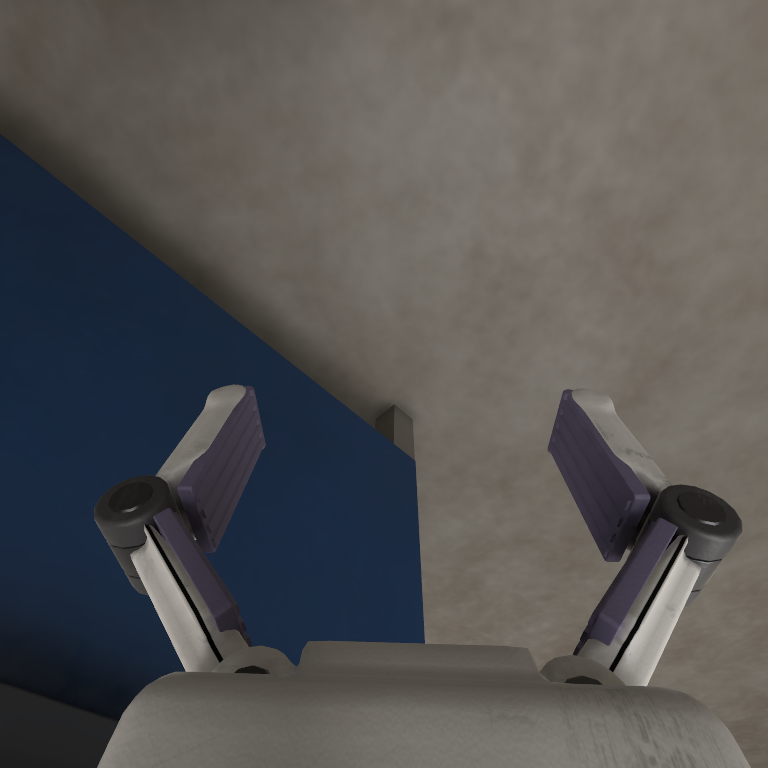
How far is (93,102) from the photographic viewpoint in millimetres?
724

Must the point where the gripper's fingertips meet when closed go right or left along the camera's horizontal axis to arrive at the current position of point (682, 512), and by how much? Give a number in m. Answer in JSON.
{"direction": "right", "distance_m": 0.055}

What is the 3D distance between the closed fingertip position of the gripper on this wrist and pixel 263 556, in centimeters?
42.5

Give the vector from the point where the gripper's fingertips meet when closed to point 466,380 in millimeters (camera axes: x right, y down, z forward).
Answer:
(195, -19, 871)

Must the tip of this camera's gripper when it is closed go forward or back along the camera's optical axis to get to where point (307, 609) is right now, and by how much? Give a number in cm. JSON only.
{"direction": "forward", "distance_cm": 34.7}

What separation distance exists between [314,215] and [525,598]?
4.778 feet

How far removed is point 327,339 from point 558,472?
745 mm

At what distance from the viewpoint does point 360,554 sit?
0.60 m

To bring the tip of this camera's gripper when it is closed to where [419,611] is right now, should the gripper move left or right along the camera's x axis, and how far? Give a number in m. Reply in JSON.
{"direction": "right", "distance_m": 0.046}

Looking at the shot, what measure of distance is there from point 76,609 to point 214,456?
34.5cm

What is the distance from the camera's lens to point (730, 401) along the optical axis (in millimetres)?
1016

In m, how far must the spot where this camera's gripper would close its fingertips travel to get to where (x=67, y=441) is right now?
0.42

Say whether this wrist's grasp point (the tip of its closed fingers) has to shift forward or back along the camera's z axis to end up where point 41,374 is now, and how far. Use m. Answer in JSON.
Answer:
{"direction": "forward", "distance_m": 0.290}

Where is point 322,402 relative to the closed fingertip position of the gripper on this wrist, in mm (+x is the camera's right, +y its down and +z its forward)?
(-124, 24, 644)

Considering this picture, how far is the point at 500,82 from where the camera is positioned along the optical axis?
692 mm

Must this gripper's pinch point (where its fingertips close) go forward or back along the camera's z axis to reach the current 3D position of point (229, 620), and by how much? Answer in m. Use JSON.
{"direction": "back", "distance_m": 0.064}

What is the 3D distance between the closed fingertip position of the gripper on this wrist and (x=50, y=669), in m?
0.36

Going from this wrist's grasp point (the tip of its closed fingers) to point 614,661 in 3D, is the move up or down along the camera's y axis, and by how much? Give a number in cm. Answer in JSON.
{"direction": "down", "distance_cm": 3.6}

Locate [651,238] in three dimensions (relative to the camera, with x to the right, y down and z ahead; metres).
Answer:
(0.533, -0.290, 0.818)

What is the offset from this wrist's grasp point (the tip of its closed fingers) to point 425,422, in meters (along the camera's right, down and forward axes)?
(0.102, 0.090, 0.943)
